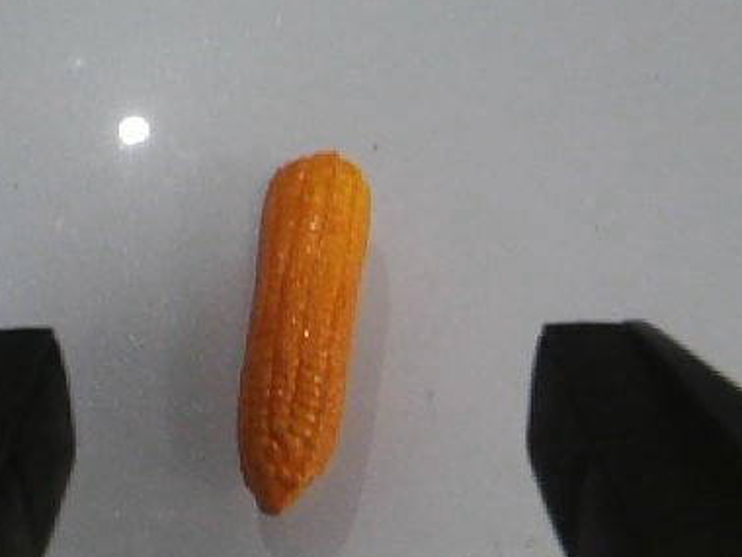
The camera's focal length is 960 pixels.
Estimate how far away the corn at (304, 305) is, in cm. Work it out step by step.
Actual span ≈ 13.5 cm
Edge pixels: (277, 512), (325, 154)
Apparent span = √((325 − 277)² + (512 − 154)²) = 361 px
Distance = focal length × actual span ÷ apparent span = 960 × 13.5 ÷ 361 = 35.9 cm
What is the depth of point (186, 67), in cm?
46.0
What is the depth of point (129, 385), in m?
0.384
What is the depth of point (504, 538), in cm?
35.3
